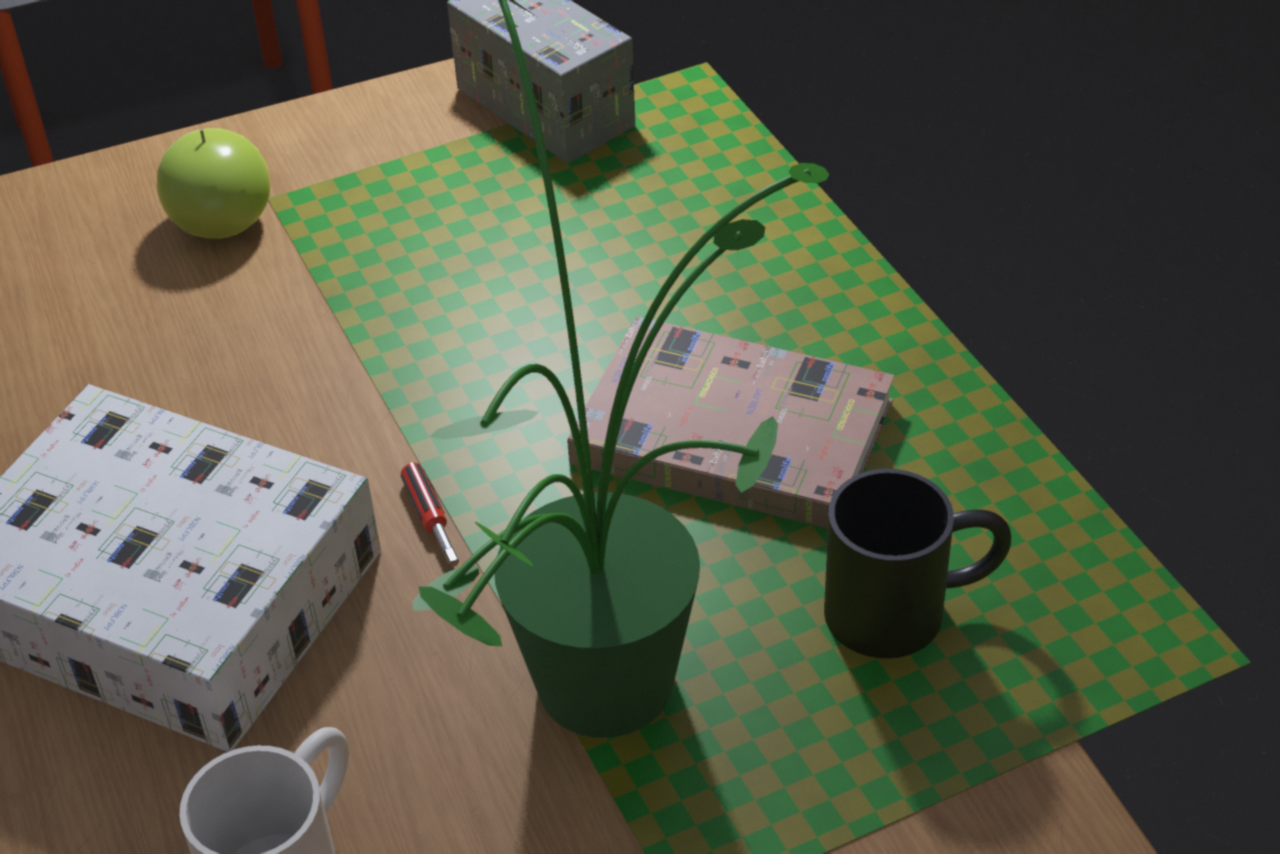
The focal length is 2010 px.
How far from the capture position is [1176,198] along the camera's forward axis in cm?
280.9

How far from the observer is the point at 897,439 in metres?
1.231

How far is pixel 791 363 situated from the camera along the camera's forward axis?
125.2 centimetres

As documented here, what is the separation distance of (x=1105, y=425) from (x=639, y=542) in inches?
61.39

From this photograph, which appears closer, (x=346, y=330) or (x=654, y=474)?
(x=654, y=474)

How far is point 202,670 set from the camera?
104.1 centimetres

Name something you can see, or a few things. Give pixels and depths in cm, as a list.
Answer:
- mug (265, 799): 101.6 cm
- book (730, 407): 122.6 cm

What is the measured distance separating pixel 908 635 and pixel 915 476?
0.286 ft

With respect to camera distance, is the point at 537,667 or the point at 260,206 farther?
the point at 260,206

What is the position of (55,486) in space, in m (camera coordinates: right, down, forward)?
(-0.331, 0.034, 1.139)

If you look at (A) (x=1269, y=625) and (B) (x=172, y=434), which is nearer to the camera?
(B) (x=172, y=434)

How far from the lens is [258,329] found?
1.324m

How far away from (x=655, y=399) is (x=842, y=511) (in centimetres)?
17.6

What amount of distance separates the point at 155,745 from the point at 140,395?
28.0 cm

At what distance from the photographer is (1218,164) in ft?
9.383

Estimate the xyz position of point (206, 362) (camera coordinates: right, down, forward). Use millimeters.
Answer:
(-280, -42, 1303)

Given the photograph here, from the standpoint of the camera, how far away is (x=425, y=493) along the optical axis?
1.194 meters

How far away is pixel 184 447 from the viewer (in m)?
1.158
